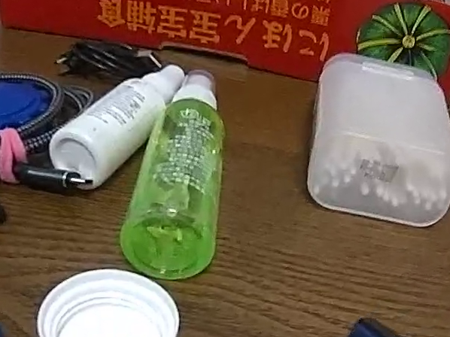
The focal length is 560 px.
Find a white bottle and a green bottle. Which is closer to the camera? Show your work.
White bottle: pixel (114, 126), depth ≈ 23.4 cm
Green bottle: pixel (178, 186), depth ≈ 19.3 cm
Depths: 19.3 < 23.4
Closer to the camera: green bottle
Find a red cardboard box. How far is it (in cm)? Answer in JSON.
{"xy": [231, 10], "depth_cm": 33.1}
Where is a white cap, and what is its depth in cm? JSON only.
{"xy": [108, 335], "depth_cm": 15.6}
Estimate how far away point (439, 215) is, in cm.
22.0
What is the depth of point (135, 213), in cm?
18.6
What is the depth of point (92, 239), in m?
0.212
